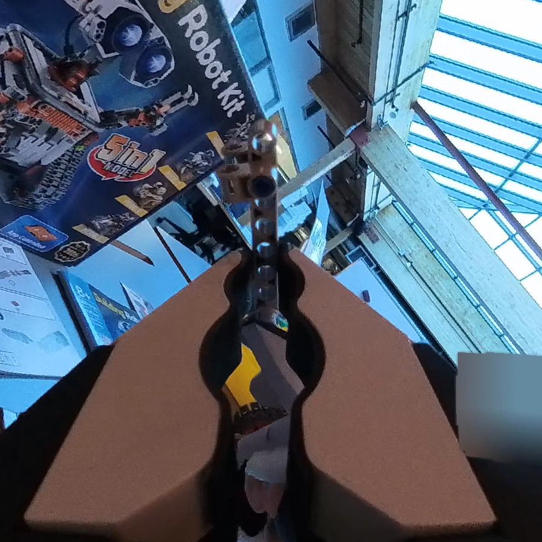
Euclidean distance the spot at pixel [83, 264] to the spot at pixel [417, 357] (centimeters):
44.7
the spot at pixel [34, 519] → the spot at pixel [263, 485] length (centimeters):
17.3
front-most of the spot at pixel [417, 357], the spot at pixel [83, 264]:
spot at pixel [417, 357]
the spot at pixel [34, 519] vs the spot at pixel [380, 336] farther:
spot at pixel [380, 336]
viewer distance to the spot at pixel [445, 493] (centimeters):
6.6
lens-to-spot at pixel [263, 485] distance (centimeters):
22.0
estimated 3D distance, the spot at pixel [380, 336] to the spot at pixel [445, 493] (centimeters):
3.6
